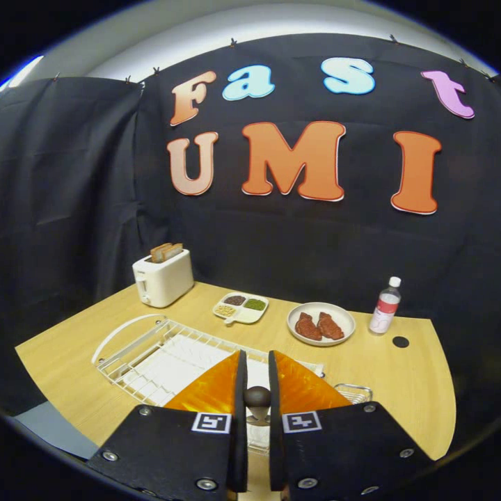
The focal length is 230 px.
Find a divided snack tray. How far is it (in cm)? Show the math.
Location: (241, 307)
Edges: (213, 307), (267, 307)
Size in pixels = 267 - 213 = 54 px
Physical size: about 16.4 cm
Distance from the camera = focal length * physical size / size in pixels = 230 * 16.4 / 54 = 69.9 cm
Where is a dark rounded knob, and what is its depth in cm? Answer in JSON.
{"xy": [257, 398], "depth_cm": 8.9}
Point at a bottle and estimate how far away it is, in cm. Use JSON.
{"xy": [385, 306], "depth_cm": 50.6}
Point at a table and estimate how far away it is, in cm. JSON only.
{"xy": [402, 390], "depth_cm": 33.6}
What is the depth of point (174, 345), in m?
0.49
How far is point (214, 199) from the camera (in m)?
0.83
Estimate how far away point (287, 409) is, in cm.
7.5
